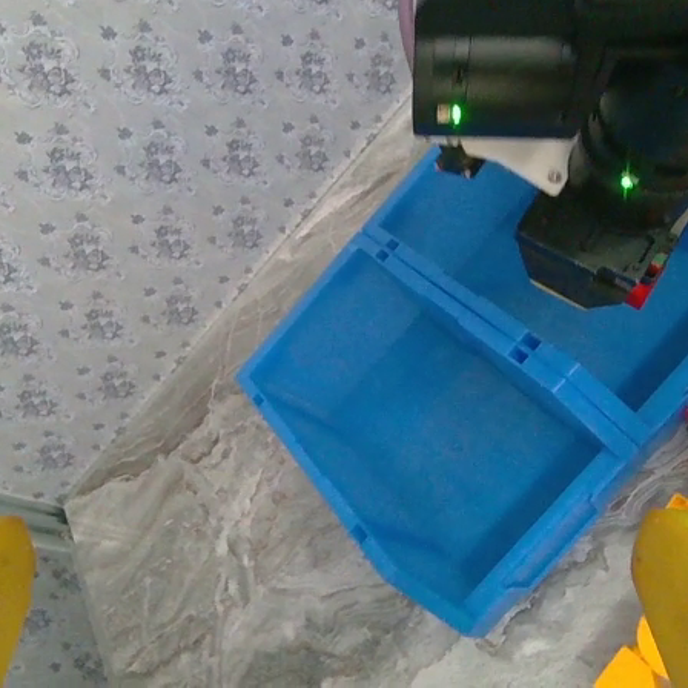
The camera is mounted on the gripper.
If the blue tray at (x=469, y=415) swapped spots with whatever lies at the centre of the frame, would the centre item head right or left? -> right
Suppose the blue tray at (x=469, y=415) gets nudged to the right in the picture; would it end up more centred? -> no
